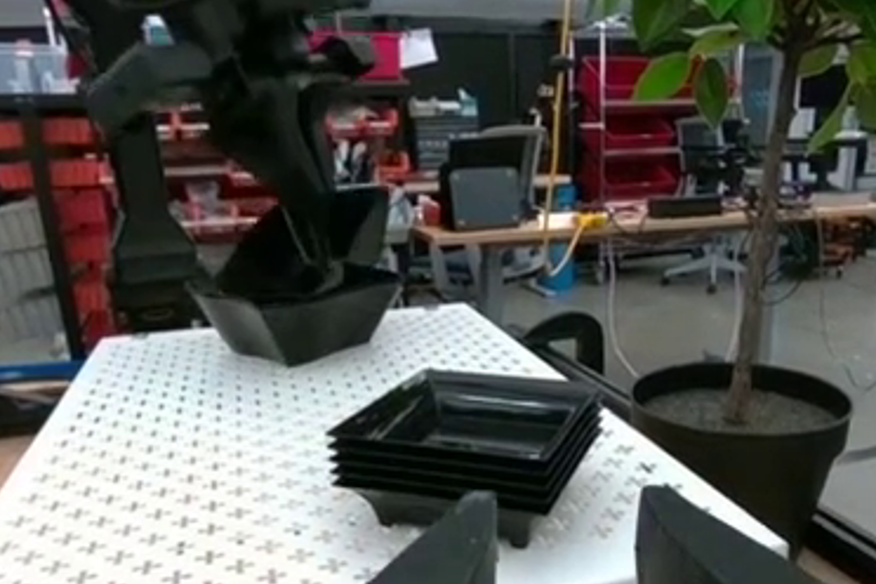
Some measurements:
Question: Is it a move to the right to line the TCP up with the platform at pixel (130, 526)? Reply YES or NO.
Answer: NO

Question: how far in front of the tool tip is the platform at pixel (130, 526), along the approach
Answer: 10 cm

